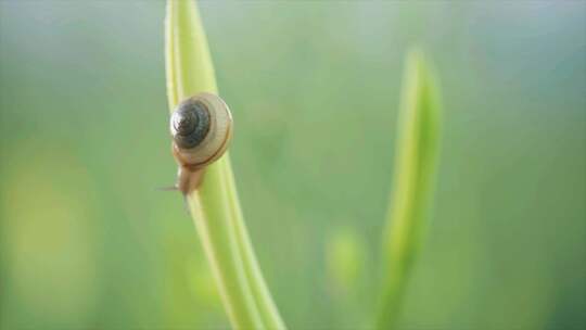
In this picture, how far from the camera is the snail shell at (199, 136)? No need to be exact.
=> 18 cm.
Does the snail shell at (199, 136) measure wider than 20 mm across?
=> No.
